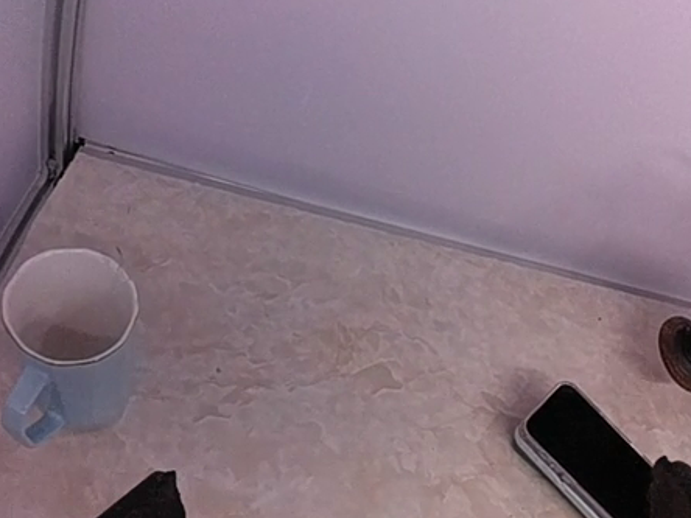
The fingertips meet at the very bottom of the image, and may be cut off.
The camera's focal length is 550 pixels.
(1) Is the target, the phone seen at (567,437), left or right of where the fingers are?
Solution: Right
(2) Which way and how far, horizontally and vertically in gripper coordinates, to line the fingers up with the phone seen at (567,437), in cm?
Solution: 13.3 cm right, 26.0 cm down
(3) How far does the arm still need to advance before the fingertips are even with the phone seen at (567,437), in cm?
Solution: ~25.0 cm
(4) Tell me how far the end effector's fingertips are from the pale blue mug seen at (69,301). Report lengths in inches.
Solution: ~12.0 in
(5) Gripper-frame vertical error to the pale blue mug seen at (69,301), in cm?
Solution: 8.6 cm down
